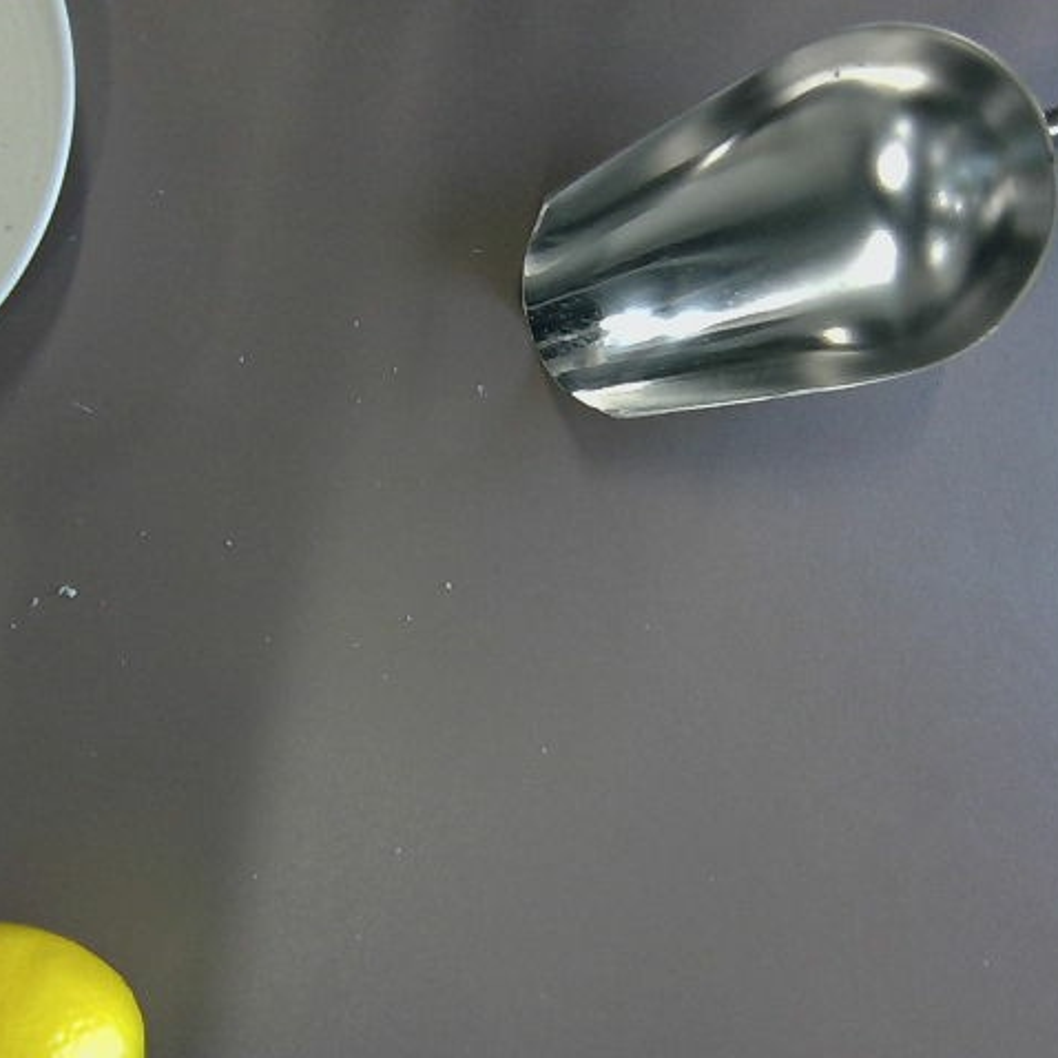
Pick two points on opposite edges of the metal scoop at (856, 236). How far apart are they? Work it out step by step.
Real size ≈ 9.6 cm
Edge pixels: (788, 55), (908, 372)
Size in pixels = √((908 − 788)² + (372 − 55)²) = 339 px
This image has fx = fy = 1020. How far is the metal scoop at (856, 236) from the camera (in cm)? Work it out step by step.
Distance from the camera = focal length × real size / size in pixels = 1020 × 9.6 / 339 = 28.9 cm
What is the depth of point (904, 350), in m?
0.297
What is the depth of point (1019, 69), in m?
0.327
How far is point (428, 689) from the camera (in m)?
0.327
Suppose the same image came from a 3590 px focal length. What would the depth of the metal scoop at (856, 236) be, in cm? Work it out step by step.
Distance from the camera = focal length × real size / size in pixels = 3590 × 9.6 / 339 = 101.7 cm
